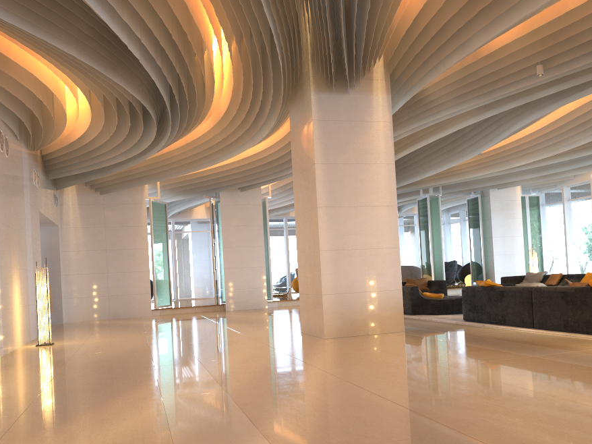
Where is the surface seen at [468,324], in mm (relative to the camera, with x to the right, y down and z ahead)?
(2706, 1606, 9138)

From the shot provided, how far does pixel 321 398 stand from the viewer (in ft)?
14.2

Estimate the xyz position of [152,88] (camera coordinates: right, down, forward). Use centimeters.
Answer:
(-212, -196, 917)

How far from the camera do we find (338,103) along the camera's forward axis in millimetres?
8783

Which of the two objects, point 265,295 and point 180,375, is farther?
point 265,295

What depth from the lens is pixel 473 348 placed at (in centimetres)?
645

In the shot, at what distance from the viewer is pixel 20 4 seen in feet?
20.2

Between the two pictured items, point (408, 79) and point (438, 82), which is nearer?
point (408, 79)

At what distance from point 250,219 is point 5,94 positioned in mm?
9437

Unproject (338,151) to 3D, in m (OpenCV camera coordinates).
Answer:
(0.62, -1.01, 8.72)

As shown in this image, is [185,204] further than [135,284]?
Yes

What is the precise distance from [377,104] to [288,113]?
2.37 metres

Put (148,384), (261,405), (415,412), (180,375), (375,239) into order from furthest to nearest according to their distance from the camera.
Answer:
(375,239) > (180,375) > (148,384) > (261,405) > (415,412)

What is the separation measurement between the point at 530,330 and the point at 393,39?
4.36m

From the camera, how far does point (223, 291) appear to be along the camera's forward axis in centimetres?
1794

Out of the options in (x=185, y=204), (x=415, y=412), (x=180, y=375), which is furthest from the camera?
(x=185, y=204)

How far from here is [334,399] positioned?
425cm

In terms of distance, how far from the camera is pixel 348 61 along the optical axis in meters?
8.89

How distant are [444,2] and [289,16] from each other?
1.74m

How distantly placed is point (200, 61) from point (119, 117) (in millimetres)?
4097

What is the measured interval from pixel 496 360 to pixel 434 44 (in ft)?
13.6

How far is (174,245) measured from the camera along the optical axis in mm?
24761

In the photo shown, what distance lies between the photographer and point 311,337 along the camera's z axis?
345 inches
